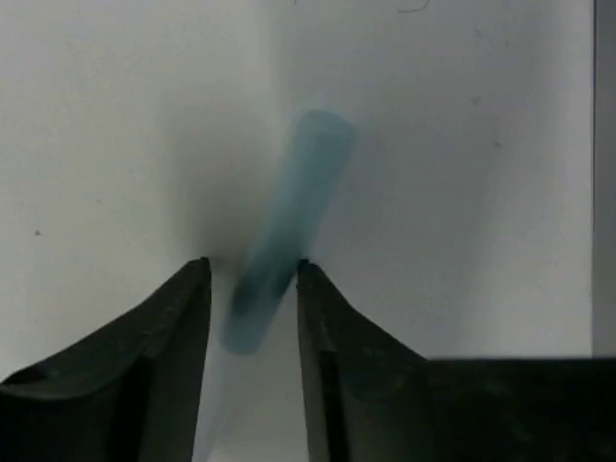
Q1. Camera-to-pixel <219, 262> range, in inches? Roughly is fine.
A1. Approximately 6 inches.

Q2. Between the blurred pale blue stick at <288, 219> and pixel <563, 333>, how far is it, in inches? Roughly is fine.
A2. Approximately 3 inches.

Q3. How long would a straight line from pixel <248, 275> to pixel <412, 328> be, in inches? Roughly is fine.
A3. Approximately 2 inches.

Q4. How far is pixel <412, 328> from me, looking through this camera, in inches? Roughly is fine.
A4. Approximately 6 inches.

